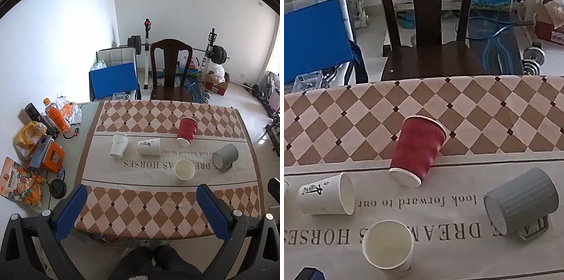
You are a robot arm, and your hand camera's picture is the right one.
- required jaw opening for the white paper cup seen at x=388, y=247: 7.8 centimetres
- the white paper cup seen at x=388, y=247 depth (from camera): 47.4 centimetres
